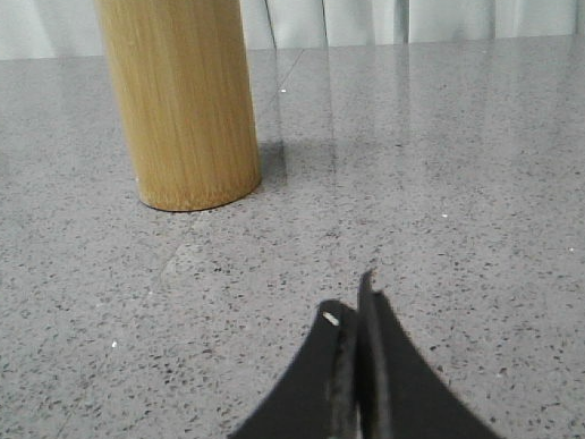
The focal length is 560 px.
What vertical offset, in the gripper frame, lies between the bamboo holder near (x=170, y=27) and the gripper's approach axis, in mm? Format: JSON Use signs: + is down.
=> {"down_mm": -46}
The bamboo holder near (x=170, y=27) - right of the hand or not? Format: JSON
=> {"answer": false}
